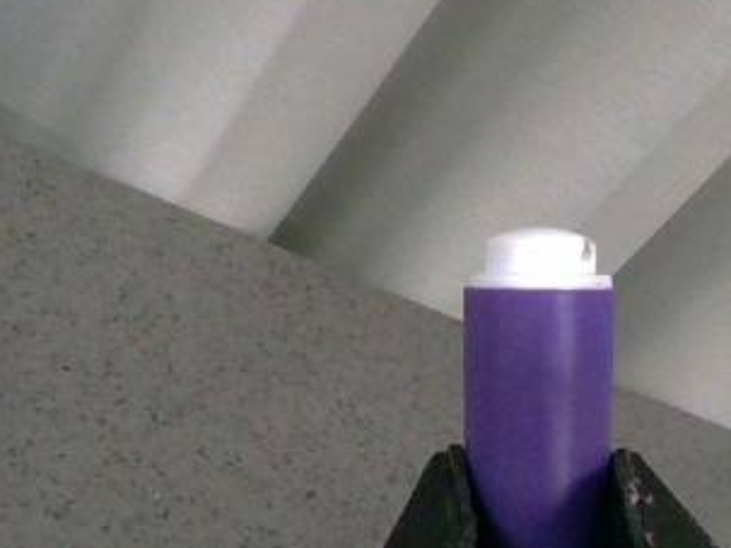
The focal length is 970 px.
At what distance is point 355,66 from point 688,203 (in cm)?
19.6

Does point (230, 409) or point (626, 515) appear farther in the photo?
point (230, 409)

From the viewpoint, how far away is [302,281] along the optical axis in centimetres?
40.8

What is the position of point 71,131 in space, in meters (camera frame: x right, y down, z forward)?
(-0.119, -0.058, 0.404)

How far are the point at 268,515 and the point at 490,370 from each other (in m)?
0.23

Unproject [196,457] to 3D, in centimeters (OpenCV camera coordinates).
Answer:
(-5.3, 5.8, 30.8)

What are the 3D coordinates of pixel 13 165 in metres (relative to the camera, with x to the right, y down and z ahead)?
(-0.126, -0.039, 0.357)

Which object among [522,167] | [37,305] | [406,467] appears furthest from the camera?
[522,167]

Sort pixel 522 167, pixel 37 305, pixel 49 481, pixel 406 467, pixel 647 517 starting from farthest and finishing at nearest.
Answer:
pixel 522 167
pixel 406 467
pixel 37 305
pixel 49 481
pixel 647 517

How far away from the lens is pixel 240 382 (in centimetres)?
34.2

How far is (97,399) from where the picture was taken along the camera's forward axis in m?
0.30

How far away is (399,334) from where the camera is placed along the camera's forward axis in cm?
42.0

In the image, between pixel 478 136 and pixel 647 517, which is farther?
pixel 478 136

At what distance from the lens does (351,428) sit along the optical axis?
359 mm

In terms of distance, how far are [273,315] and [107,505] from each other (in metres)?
0.12

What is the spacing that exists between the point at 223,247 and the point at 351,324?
0.201ft

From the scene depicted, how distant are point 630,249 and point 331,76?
0.545ft

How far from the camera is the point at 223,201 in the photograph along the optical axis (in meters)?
0.40

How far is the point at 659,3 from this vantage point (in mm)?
357

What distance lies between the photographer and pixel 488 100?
16.06 inches

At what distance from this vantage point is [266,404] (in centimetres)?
34.2

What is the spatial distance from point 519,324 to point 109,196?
1.015ft

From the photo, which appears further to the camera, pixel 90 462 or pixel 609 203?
pixel 609 203
